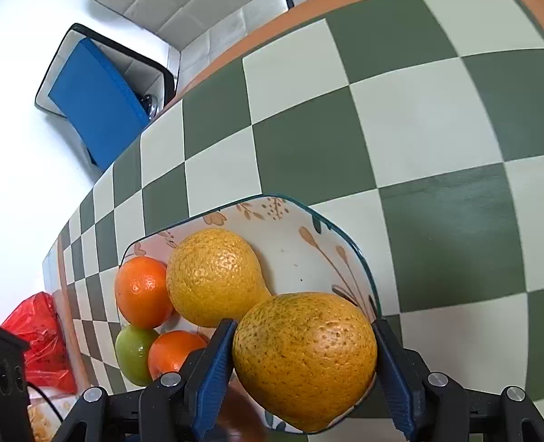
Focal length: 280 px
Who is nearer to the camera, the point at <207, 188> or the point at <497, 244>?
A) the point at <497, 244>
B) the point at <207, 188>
A
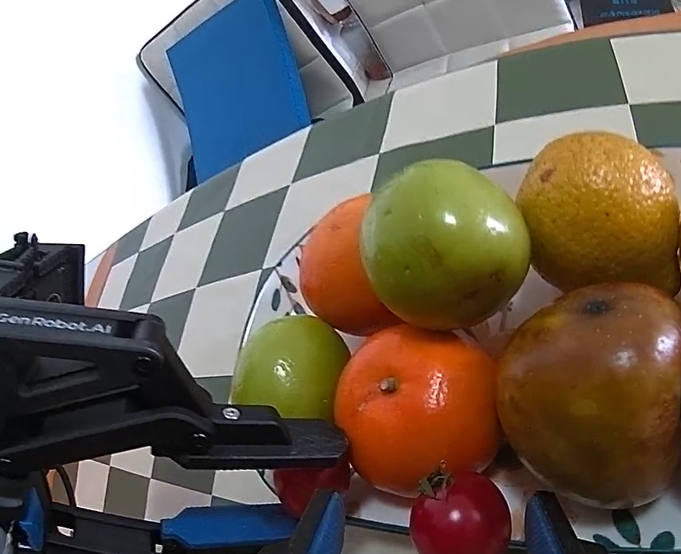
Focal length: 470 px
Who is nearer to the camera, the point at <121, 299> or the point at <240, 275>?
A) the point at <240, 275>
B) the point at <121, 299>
A
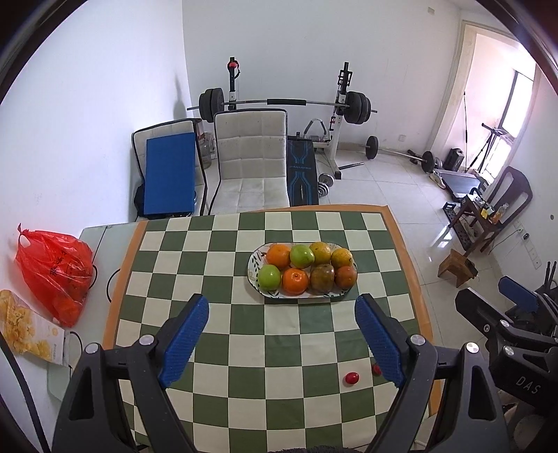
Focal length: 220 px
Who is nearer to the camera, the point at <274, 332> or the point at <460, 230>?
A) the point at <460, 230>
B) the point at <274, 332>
B
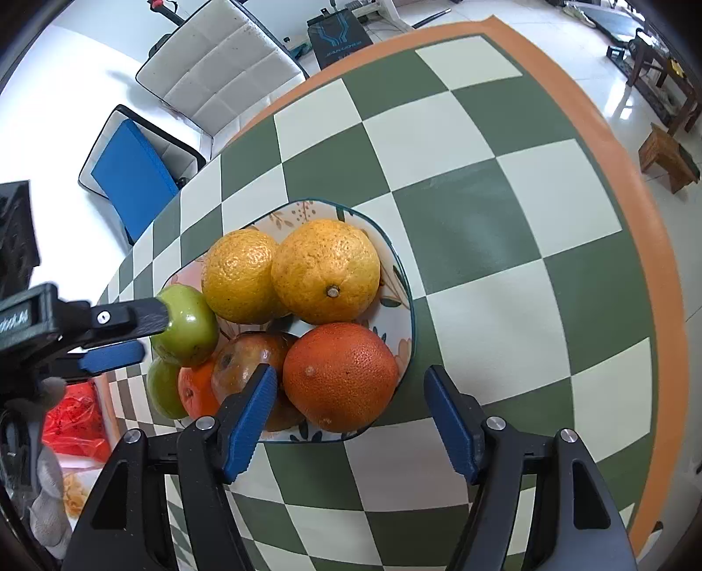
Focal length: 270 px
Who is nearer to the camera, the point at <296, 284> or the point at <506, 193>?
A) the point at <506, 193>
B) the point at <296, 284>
B
